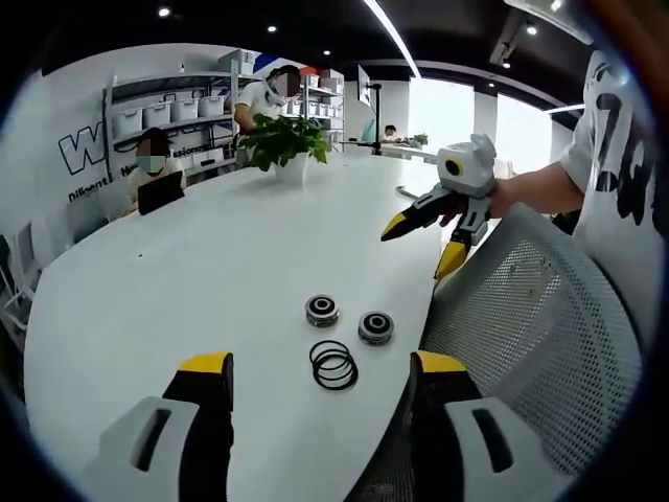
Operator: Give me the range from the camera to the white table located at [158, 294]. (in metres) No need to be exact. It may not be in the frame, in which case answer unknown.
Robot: about 0.30 meters
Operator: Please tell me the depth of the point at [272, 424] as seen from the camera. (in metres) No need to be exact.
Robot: about 0.16 meters
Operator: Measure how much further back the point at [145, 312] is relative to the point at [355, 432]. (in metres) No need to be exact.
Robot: about 0.10 meters
